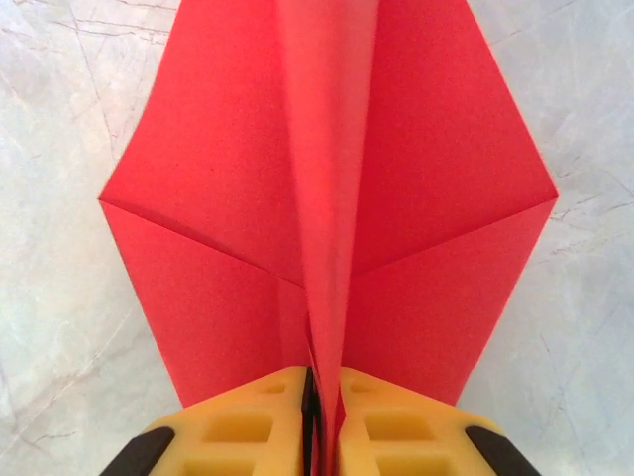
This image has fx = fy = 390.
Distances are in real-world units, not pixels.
[INFO] distance point (x=131, y=359) to point (x=566, y=310): 10.7 centimetres
[INFO] point (x=566, y=310) depth estimate: 9.1 centimetres
[INFO] the marbled table seen at (x=70, y=327) z-depth: 9.9 centimetres
[INFO] distance from camera to the paper plane seen at (x=328, y=198): 9.5 centimetres
[INFO] point (x=131, y=359) depth estimate: 9.8 centimetres
[INFO] point (x=306, y=242) distance to camera: 9.5 centimetres
